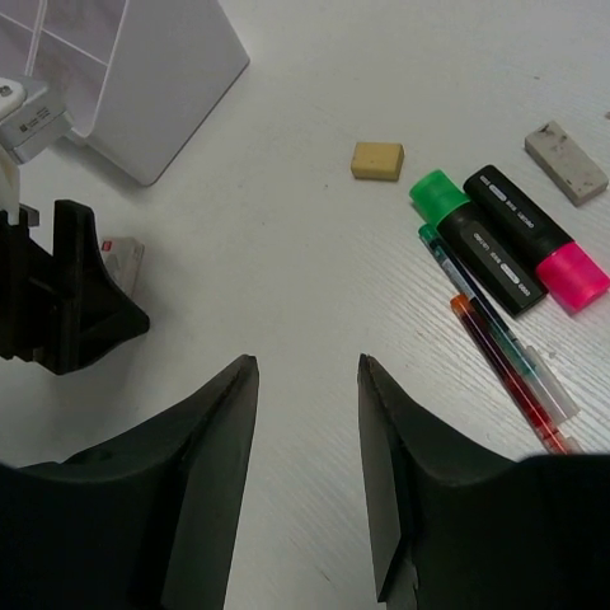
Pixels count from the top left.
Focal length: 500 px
hand lateral shift for the pale grey eraser seen at (x=561, y=158) = 14.6 cm right.
lateral gap to the thin red pen = 12.2 cm right.
end effector to the thin red pen axial = 3.6 cm.
